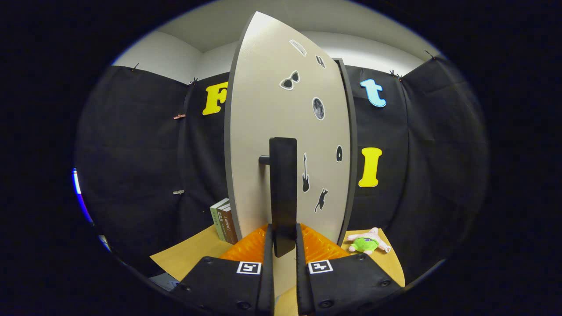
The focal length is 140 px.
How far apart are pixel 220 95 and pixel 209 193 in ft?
2.616

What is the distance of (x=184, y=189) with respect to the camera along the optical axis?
3.135 ft

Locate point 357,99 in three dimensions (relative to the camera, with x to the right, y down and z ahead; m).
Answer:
(0.453, -0.463, 0.737)

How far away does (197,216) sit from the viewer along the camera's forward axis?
0.975 metres

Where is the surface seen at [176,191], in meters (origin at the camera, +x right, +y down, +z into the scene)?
(-0.852, 0.251, 0.884)

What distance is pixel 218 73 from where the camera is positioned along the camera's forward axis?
0.852 meters

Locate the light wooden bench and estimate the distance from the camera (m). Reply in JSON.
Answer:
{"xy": [193, 252], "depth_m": 0.258}

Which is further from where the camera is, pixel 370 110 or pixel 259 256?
pixel 370 110

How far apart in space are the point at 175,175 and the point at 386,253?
1308 millimetres

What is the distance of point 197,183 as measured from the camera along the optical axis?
3.054 feet

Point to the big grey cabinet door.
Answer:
(271, 132)

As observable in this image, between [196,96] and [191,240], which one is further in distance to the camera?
[196,96]

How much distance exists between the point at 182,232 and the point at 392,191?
5.535ft

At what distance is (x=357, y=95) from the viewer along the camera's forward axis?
733 millimetres

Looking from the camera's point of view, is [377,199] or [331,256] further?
[377,199]

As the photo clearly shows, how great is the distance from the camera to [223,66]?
846 mm

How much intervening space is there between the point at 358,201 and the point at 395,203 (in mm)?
307

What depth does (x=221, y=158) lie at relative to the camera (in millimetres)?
861

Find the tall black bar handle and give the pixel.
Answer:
(283, 192)

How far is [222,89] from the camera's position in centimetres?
80.9
